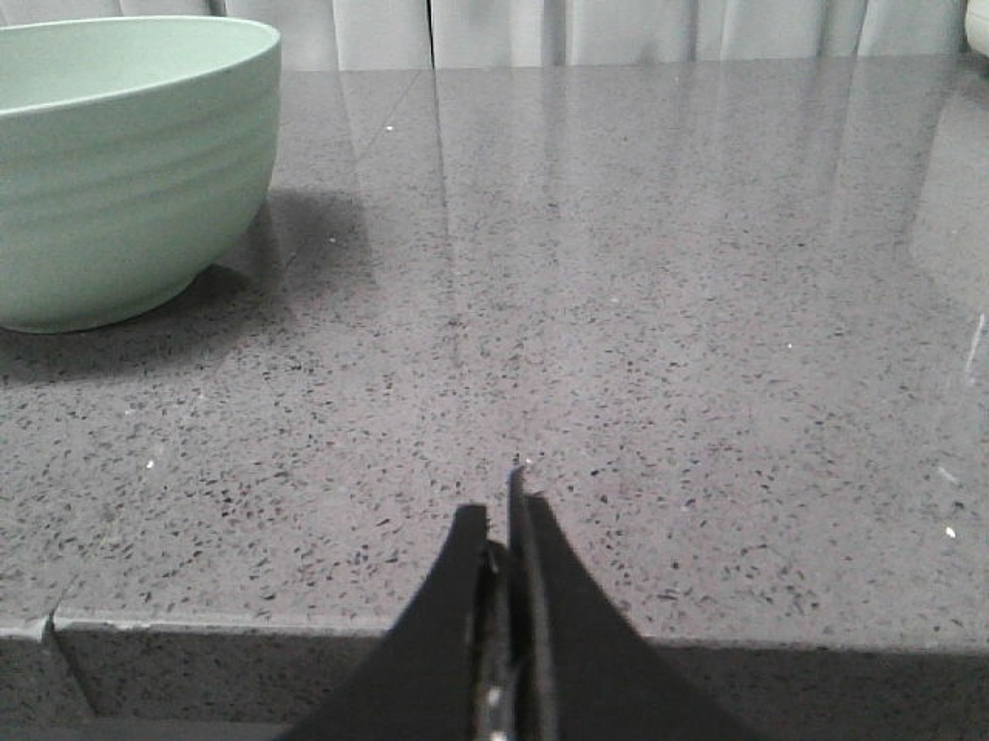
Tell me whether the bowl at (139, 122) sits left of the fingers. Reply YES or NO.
YES.
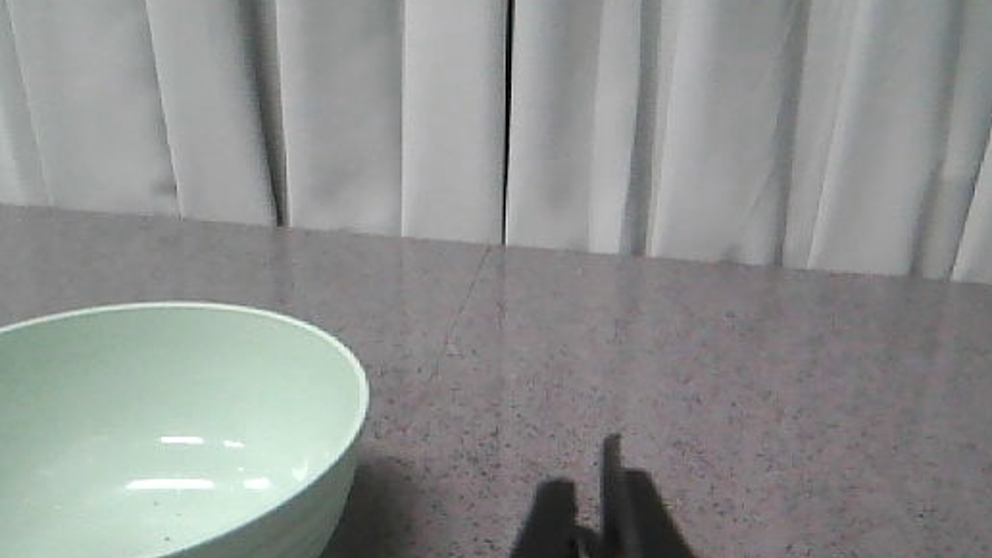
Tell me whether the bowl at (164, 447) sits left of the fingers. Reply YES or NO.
YES.
